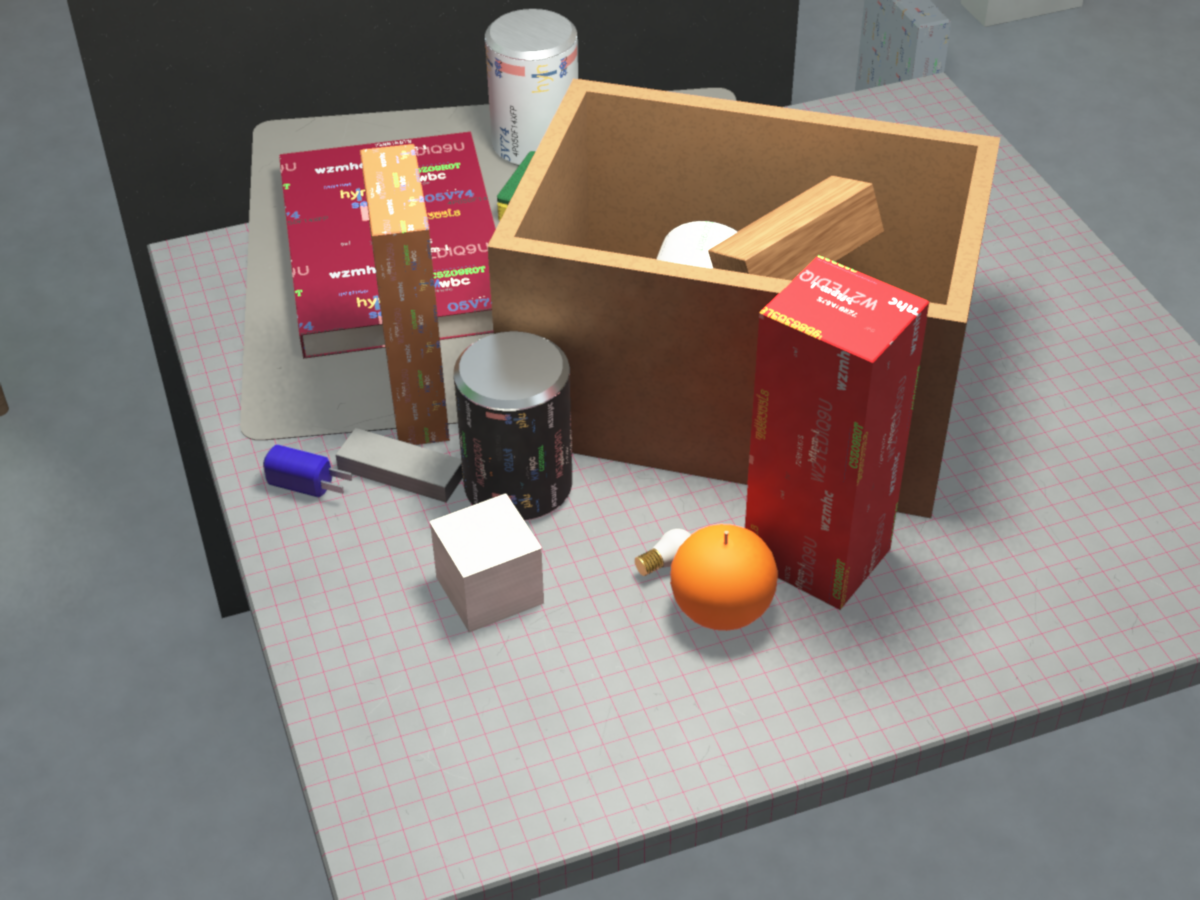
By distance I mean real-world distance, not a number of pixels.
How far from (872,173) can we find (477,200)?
0.334 m

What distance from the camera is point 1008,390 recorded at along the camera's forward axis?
49.07 inches

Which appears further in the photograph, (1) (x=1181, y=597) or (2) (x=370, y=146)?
(2) (x=370, y=146)

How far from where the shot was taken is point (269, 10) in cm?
163.1

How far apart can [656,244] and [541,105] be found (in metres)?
0.185

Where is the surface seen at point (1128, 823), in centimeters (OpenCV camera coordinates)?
(58.6, 41.4, 192.7)

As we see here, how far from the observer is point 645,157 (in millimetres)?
1246

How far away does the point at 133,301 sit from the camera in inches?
102.30

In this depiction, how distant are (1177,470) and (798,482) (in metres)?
0.306

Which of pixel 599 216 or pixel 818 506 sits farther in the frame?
pixel 599 216

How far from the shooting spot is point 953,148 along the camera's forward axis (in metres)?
1.174

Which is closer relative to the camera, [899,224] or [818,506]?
[818,506]

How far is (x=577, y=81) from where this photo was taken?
1.229 metres

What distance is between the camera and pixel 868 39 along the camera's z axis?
2.829m

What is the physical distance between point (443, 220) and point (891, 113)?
1.366ft

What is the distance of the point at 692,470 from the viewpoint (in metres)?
1.183

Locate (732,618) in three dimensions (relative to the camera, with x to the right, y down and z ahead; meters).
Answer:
(0.081, 0.103, 1.058)
